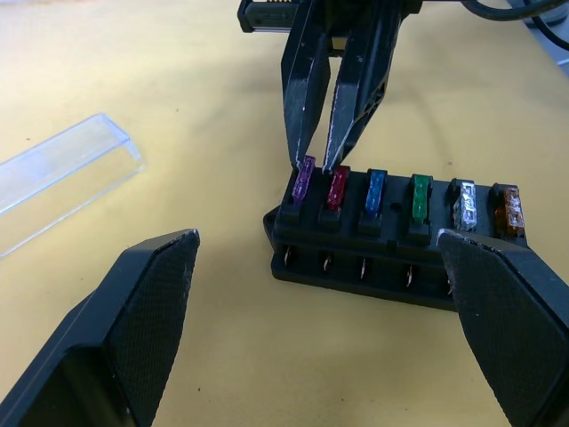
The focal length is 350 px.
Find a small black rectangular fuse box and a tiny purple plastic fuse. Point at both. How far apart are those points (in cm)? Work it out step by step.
Small black rectangular fuse box: pixel (384, 255), depth ≈ 13.4 cm
Tiny purple plastic fuse: pixel (303, 180), depth ≈ 14.5 cm
Gap across the image ≈ 4.3 cm
Depth gap = 14.5 − 13.4 = 1.1 cm
Straight-line distance = √(gap across the image² + depth gap²) = √(4.3² + 1.1²) = 4.4 cm
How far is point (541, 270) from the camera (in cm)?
7.0
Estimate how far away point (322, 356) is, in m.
0.136
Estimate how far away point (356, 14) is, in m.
0.130
